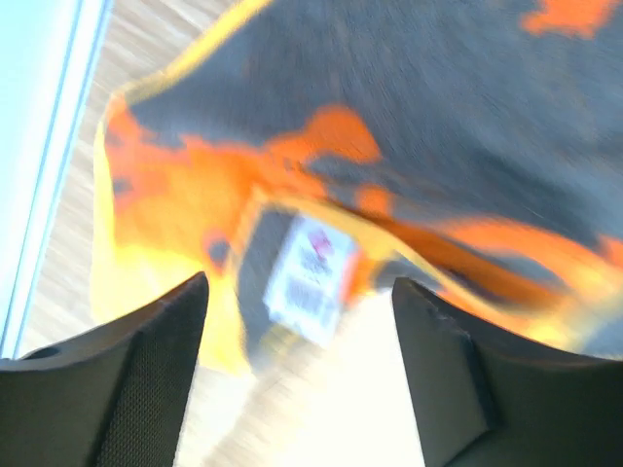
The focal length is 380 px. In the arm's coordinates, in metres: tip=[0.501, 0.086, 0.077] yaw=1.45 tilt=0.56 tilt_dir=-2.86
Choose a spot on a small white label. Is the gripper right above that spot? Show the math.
Small white label: at (306, 282)
Going straight down, the gripper lands at: (321, 250)
Offset right in the image: about -0.008 m
Offset up in the image: about -0.018 m
Image right, in the arm's axes = (cos(yaw), sin(yaw)) = (cos(1.45), sin(1.45)) = (0.121, 0.993)
Image up, in the arm's axes = (-sin(yaw), cos(yaw)) = (-0.993, 0.121)
Move = offset right * image right + offset up * image up = -0.008 * (0.121, 0.993) + (-0.018) * (-0.993, 0.121) = (0.017, -0.010) m
Target = tip + move = (0.501, 0.086) + (0.017, -0.010) = (0.518, 0.076) m
Distance to move = sqrt(0.017^2 + (-0.010)^2) = 0.01972 m
Lined up (within 0.02 m)? 0.01972 < 0.02, so yes
